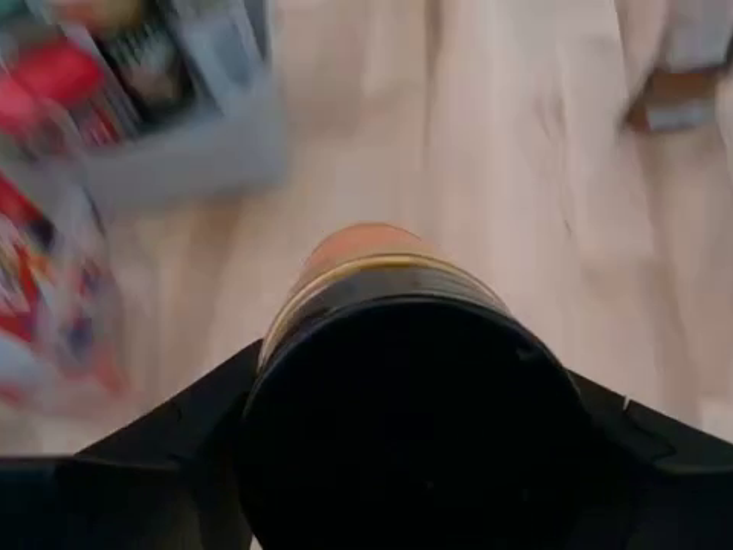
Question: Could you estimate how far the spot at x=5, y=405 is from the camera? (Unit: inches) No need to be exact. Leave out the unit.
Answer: 10

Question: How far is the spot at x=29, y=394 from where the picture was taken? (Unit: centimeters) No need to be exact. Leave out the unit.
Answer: 22

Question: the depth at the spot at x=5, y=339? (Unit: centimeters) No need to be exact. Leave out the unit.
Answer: 18

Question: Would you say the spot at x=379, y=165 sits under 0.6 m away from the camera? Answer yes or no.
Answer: Yes.

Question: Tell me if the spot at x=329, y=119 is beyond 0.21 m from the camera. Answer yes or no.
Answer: Yes.

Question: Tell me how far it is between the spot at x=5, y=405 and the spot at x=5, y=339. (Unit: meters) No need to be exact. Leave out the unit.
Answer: 0.12

